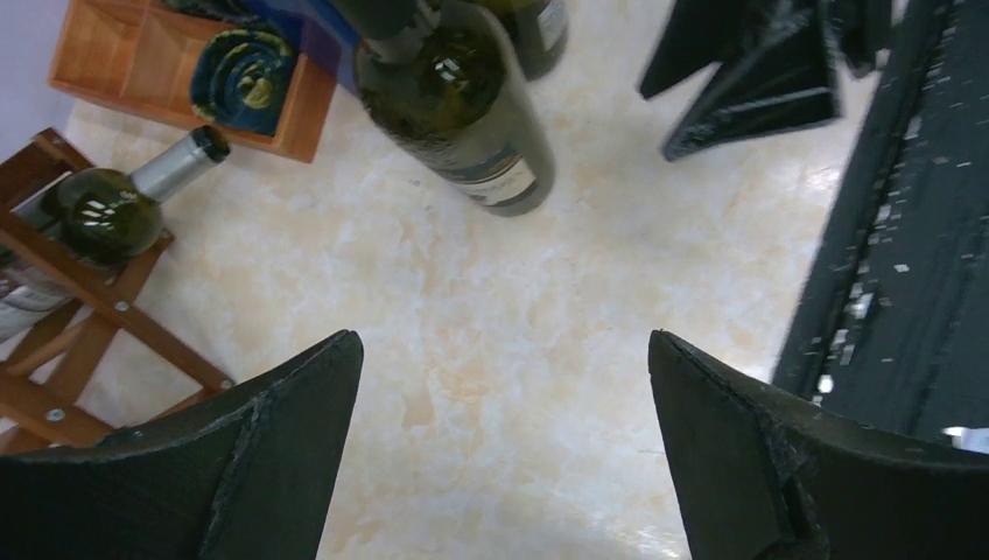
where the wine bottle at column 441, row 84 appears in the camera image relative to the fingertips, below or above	above
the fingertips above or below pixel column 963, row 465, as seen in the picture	above
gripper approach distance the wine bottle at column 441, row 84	4.6 in
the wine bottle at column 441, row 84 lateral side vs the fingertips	left
